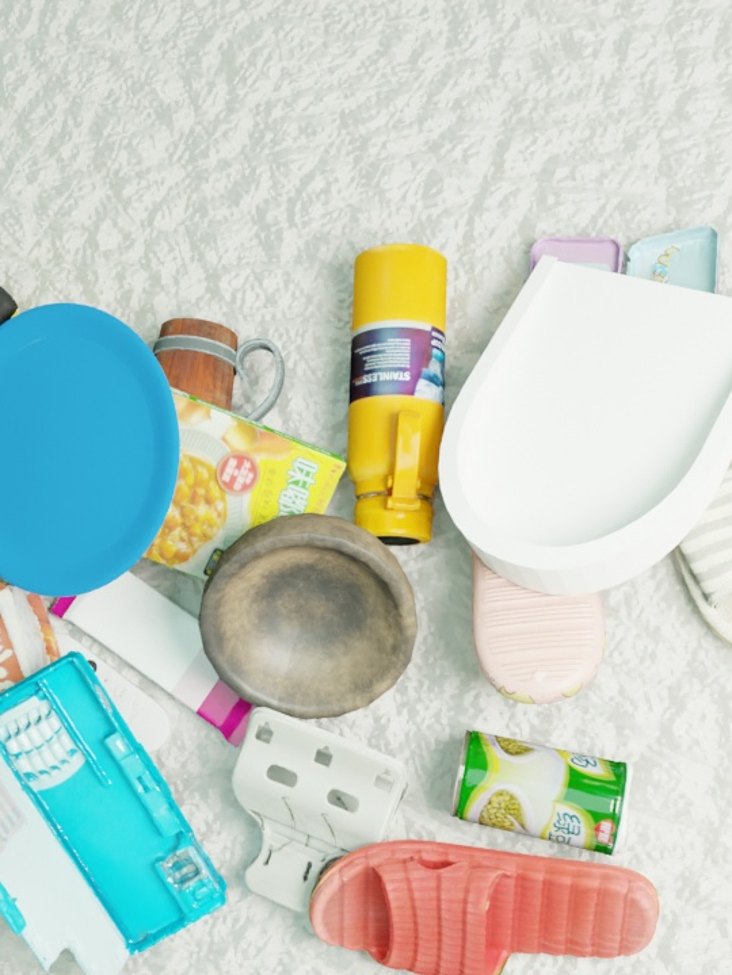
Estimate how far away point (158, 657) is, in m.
1.010
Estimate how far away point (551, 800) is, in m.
0.872
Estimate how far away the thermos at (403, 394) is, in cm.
98.0
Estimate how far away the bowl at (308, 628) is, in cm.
94.3
